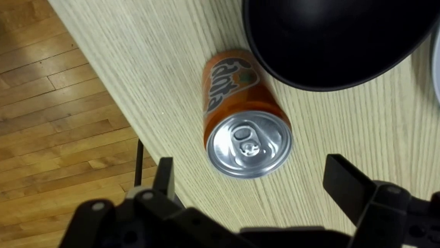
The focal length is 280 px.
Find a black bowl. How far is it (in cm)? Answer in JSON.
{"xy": [332, 46], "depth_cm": 21.7}
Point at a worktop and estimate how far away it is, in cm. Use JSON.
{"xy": [293, 189], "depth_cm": 34.5}
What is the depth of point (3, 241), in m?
1.655
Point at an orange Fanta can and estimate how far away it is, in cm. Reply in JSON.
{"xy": [246, 99], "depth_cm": 16.8}
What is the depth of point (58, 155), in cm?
126.4
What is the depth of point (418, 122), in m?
0.288
